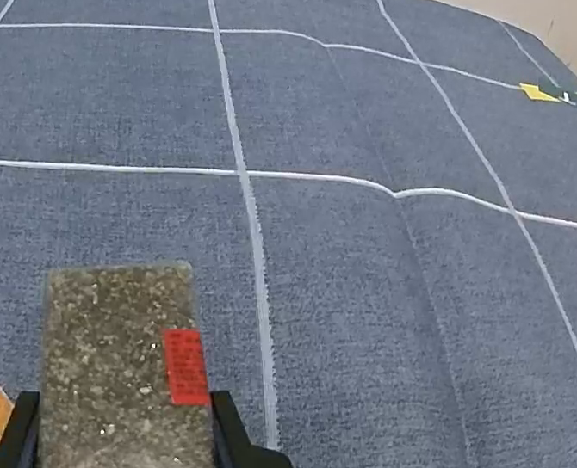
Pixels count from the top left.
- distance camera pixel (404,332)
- around 15.9 centimetres
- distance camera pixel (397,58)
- around 30.0 centimetres
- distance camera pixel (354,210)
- around 19.3 centimetres
